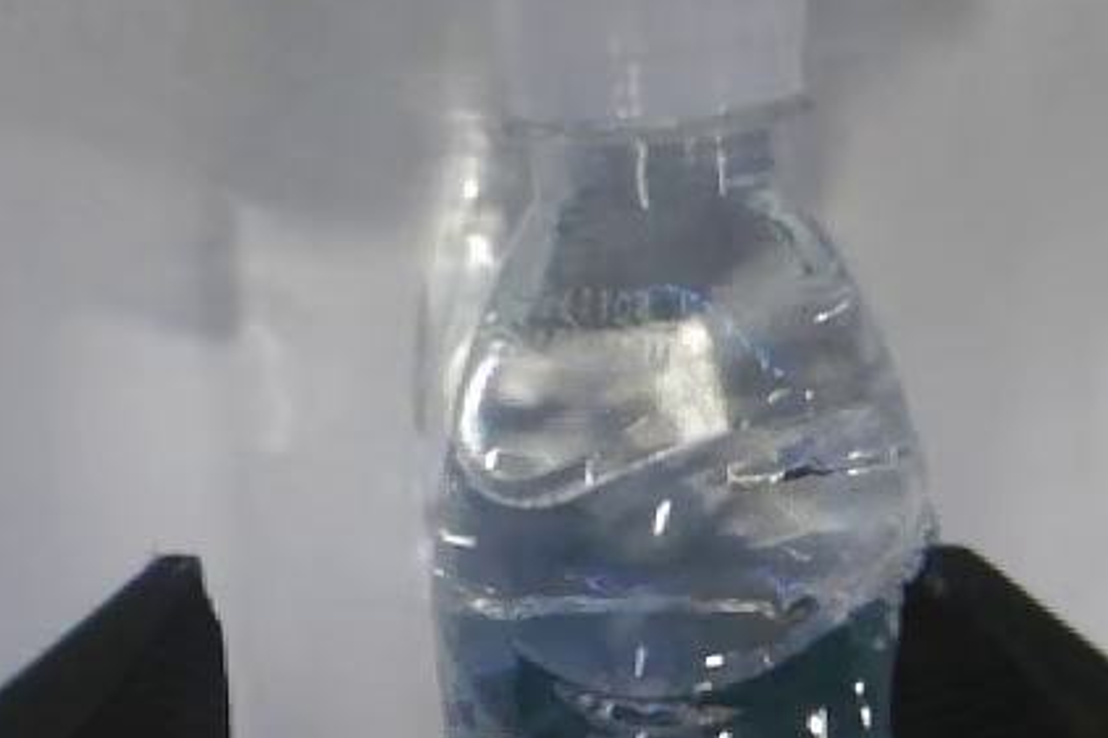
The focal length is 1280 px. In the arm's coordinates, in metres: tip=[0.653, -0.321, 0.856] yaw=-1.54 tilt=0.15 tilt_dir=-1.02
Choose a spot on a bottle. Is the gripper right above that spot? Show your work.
Bottle: pixel (670, 450)
Spot straight below the gripper: (536, 511)
Error right in the image ≈ 0.014 m
Error up in the image ≈ 0.007 m
Image right, in the arm's axes = (cos(yaw), sin(yaw)) = (cos(-1.54), sin(-1.54)) = (0.031, -1.000)
Image up, in the arm's axes = (-sin(yaw), cos(yaw)) = (1.000, 0.031)
Move = error right × image right + error up × image up = 0.014 × (0.031, -1.000) + 0.007 × (1.000, 0.031) = (0.007, -0.014) m
New position = tip + move = (0.653, -0.321) + (0.007, -0.014) = (0.660, -0.335) m
Length of the move = √(0.007² + (-0.014)²) = 0.016 m
Lined up (within 0.02 m)? 0.016 < 0.02, so yes
